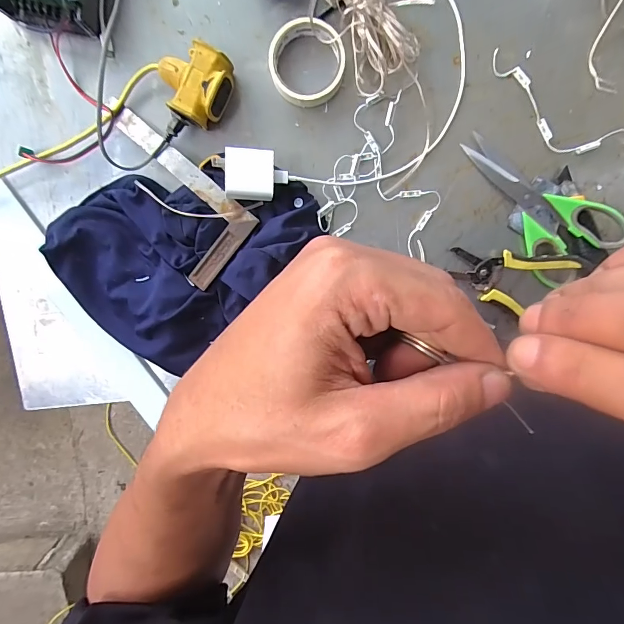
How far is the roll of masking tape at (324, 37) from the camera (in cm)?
46.4
